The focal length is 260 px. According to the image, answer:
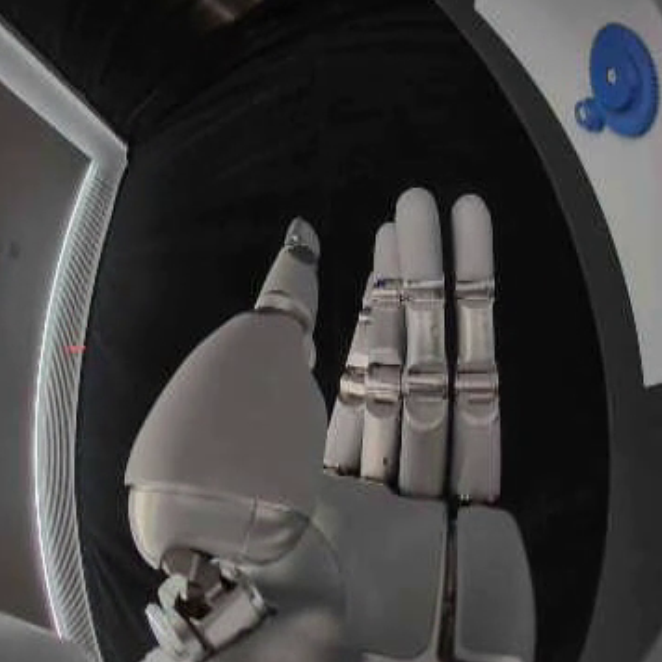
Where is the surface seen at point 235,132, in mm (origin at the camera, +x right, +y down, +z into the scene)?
(-381, -648, 850)

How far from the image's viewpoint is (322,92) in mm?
741

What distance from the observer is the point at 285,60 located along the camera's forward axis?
84.4 cm

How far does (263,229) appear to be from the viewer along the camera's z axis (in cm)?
70.6

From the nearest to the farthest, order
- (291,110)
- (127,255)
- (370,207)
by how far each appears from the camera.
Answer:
(370,207) → (291,110) → (127,255)

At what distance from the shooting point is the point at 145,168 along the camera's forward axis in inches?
42.63

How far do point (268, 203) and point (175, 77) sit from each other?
1.005 m

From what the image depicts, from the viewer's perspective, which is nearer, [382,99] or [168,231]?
[382,99]

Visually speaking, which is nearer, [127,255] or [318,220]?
[318,220]

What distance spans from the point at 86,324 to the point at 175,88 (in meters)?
1.191

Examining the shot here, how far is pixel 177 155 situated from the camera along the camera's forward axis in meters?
0.977

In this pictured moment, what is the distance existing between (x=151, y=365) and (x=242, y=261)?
0.481 metres

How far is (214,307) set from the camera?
28.05 inches

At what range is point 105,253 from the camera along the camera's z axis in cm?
108.7

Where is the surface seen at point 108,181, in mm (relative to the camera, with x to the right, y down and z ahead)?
(-1408, -774, 1097)

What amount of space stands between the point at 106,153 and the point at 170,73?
624 millimetres

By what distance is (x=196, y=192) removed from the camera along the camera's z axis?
85.7cm

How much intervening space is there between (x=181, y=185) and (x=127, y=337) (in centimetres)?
58.7

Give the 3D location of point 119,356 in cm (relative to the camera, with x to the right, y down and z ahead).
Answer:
(-91.7, 9.1, 85.1)

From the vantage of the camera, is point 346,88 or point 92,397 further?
point 92,397

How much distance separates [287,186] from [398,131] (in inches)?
14.11

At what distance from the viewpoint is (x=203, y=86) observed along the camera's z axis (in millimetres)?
998

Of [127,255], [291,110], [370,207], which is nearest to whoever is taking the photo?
[370,207]
